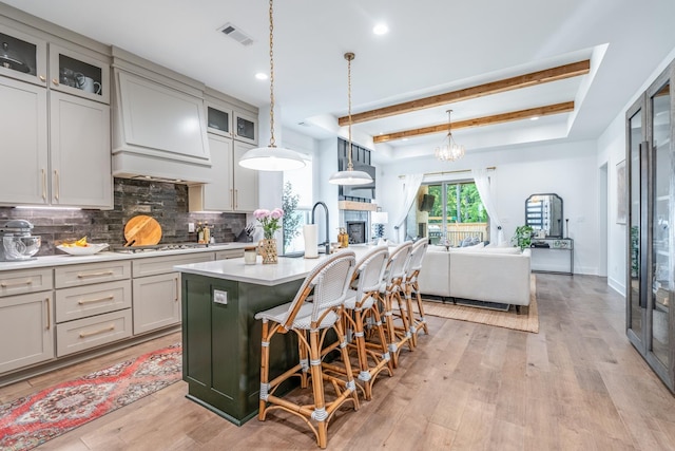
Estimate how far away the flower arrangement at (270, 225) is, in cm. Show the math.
Endpoints: (268, 209), (268, 239)
Physical size ≈ 22.1 cm
Size in the image = 239 − 209 = 30 px
Focal length ≈ 320 px
Distance from the camera = focal length × physical size ÷ size in the image = 320 × 22.1 ÷ 30 = 235.7 cm
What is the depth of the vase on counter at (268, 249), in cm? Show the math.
Endpoints: (268, 238), (268, 264)
Physical size ≈ 19.0 cm
Size in the image = 264 − 238 = 26 px
Distance from the camera = focal length × physical size ÷ size in the image = 320 × 19.0 ÷ 26 = 233.8 cm
